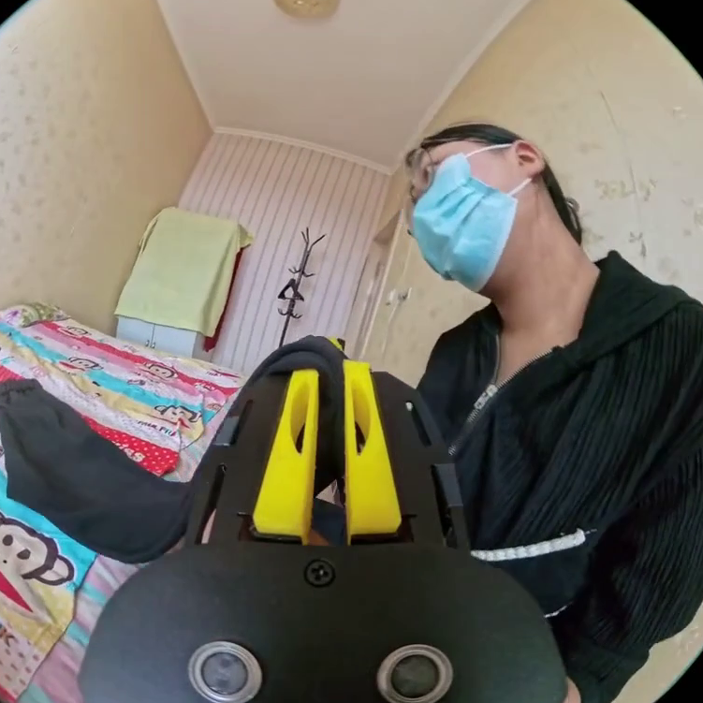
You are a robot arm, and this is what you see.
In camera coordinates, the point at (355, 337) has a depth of 2.50 metres.
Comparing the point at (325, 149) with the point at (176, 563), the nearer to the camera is the point at (176, 563).
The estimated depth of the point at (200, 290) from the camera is 1.98 metres.
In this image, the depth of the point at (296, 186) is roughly 2.38 metres.
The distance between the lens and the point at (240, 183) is 2.26 metres.
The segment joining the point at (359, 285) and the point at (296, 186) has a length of 1.22 metres.
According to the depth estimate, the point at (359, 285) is 2.64 metres from the camera.
